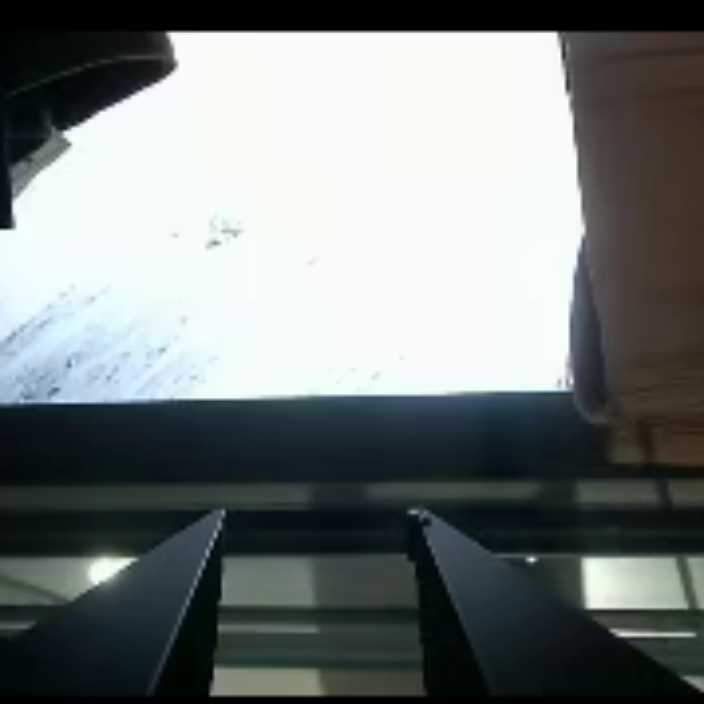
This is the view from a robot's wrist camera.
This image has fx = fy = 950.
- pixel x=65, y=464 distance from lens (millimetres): 427
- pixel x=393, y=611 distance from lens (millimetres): 414
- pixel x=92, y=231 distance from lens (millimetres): 399
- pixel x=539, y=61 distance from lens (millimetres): 357
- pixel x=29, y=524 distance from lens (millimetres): 436
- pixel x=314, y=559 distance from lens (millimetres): 416
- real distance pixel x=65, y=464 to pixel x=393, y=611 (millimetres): 162
